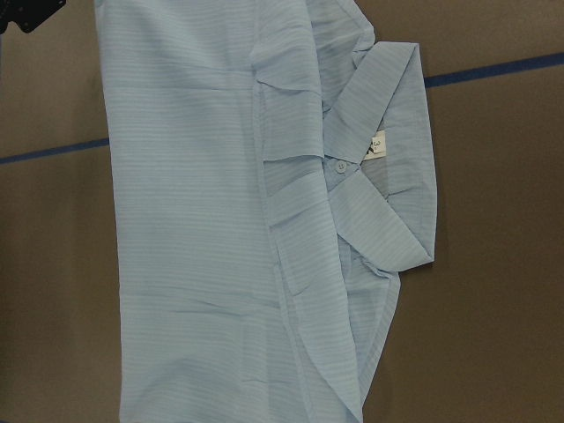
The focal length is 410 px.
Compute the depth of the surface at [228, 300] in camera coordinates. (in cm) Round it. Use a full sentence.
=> From the viewpoint of this photo, the surface at [228, 300] is 44 centimetres away.
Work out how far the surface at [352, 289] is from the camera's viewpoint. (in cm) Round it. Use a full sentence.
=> The surface at [352, 289] sits 39 centimetres from the camera.
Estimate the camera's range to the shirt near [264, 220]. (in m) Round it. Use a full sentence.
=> Looking through the camera, the shirt near [264, 220] is about 0.43 metres away.
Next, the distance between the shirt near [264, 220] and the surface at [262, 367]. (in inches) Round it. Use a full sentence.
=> As the crow flies, the shirt near [264, 220] to the surface at [262, 367] is 6 inches.
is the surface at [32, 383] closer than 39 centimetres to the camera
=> no
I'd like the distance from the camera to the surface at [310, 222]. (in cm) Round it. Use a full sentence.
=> Along the camera's viewing axis, the surface at [310, 222] is 40 centimetres out.
